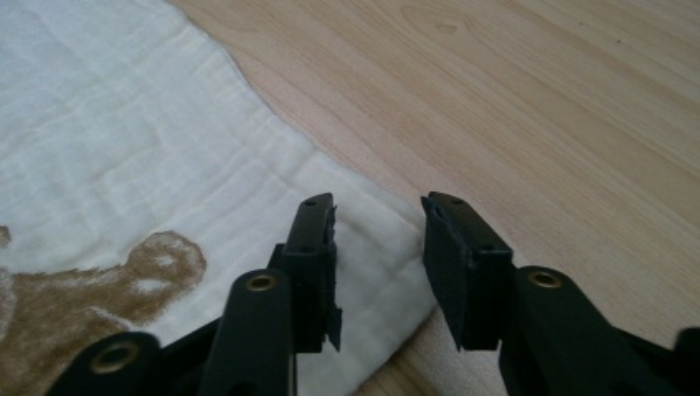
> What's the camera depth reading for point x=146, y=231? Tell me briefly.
Roughly 11.4 cm from the viewpoint.
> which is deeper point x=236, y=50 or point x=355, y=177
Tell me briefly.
I'd go with point x=236, y=50.
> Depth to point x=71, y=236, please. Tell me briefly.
11.2 cm from the camera.
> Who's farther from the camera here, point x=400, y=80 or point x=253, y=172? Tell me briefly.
Point x=400, y=80 is further away.
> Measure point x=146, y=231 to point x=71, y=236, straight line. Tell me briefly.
approx 2.3 cm
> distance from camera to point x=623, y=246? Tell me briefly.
It's 11.6 cm away.
